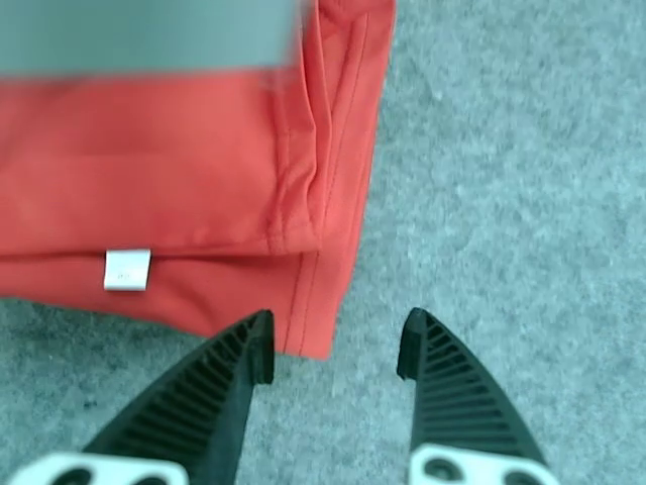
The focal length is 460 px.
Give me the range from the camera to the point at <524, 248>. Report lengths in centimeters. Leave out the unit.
19.8
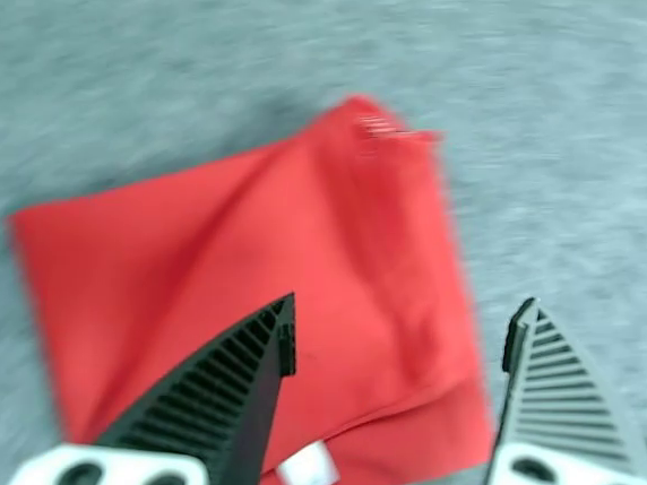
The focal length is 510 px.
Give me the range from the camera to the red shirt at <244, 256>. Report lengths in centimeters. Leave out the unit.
19.7
